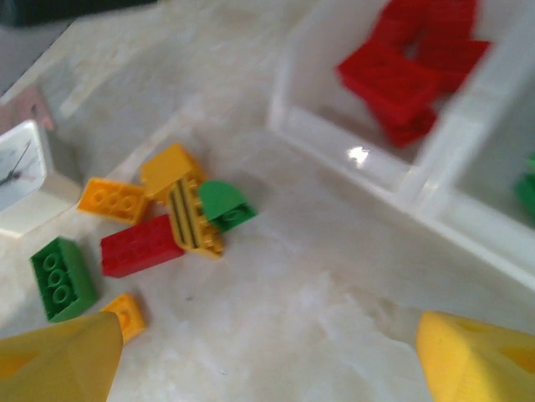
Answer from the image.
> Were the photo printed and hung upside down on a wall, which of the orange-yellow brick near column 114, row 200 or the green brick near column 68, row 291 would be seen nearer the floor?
the orange-yellow brick
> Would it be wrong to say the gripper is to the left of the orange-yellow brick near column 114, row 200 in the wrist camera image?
yes
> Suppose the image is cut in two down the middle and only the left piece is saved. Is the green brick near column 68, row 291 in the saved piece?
yes
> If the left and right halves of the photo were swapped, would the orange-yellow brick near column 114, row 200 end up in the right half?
yes
